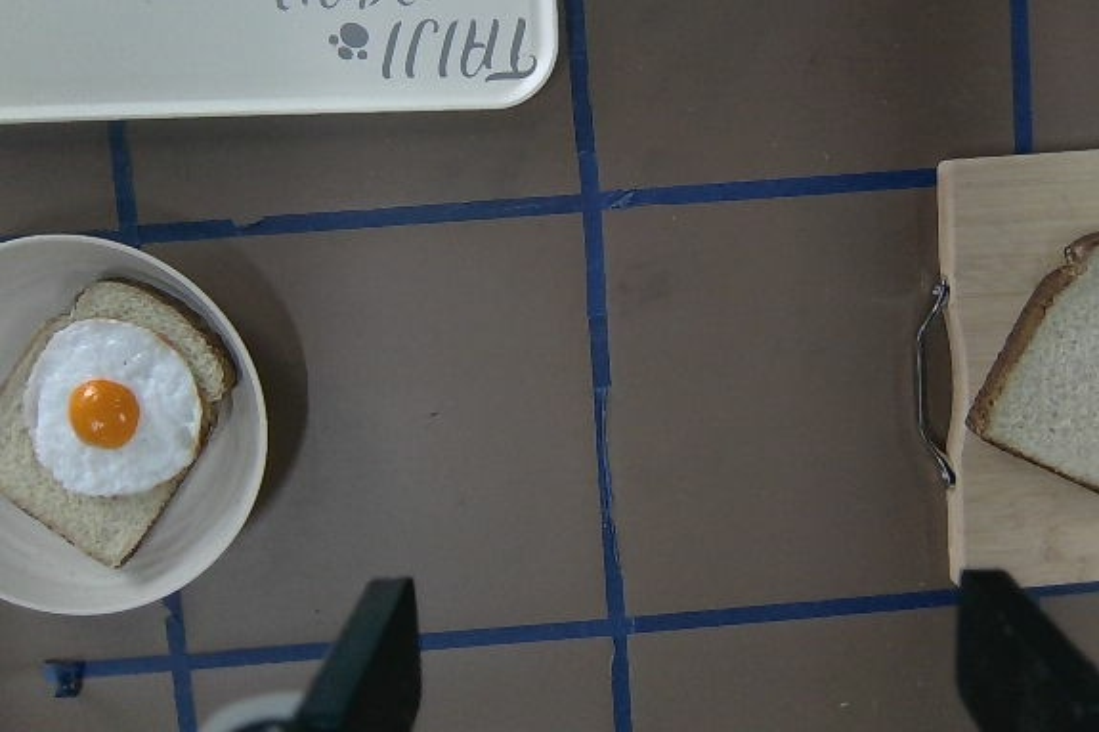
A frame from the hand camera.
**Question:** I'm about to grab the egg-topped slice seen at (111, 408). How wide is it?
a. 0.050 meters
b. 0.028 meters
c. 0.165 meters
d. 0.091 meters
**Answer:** d

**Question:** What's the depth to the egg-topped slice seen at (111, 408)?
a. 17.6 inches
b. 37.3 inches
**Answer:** a

